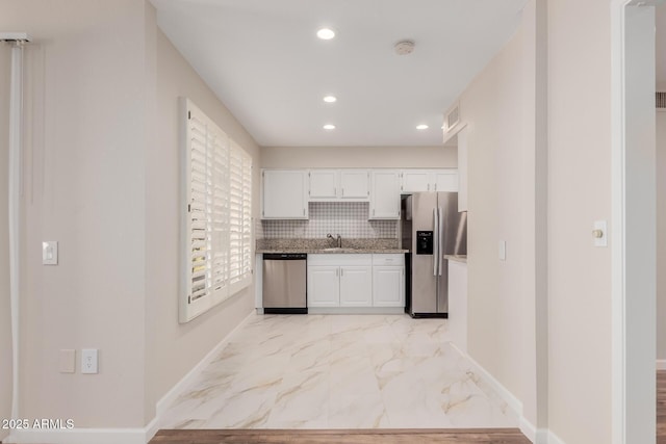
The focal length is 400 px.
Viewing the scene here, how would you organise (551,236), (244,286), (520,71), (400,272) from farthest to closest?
(400,272) → (244,286) → (520,71) → (551,236)

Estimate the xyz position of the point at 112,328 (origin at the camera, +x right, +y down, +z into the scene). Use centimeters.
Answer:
(-116, 56, 212)

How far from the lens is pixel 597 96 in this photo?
172 centimetres

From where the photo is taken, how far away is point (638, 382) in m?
1.56

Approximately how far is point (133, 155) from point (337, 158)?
157 inches

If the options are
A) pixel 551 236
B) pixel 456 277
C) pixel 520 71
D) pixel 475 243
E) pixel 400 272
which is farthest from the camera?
pixel 400 272

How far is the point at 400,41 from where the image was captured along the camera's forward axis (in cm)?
268

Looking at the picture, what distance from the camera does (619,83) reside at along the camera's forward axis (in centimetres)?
158

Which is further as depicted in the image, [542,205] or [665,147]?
[665,147]

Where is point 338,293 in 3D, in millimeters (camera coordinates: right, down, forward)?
(79, 988, 5566)

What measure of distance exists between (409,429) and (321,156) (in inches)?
168

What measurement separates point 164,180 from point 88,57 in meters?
0.76

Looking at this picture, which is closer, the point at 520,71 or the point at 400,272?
the point at 520,71

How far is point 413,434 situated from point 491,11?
2429mm

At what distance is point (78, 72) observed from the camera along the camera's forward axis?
2.15 metres

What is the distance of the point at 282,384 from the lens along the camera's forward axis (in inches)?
117

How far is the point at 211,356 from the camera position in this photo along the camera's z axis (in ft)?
11.5

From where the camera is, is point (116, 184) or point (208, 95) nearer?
point (116, 184)

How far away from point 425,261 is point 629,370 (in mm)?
3697

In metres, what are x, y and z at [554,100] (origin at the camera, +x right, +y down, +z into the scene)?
(1.13, -0.62, 2.06)

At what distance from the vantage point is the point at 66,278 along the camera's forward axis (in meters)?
2.13

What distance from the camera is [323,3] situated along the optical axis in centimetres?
227

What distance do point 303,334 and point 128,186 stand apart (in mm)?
2833
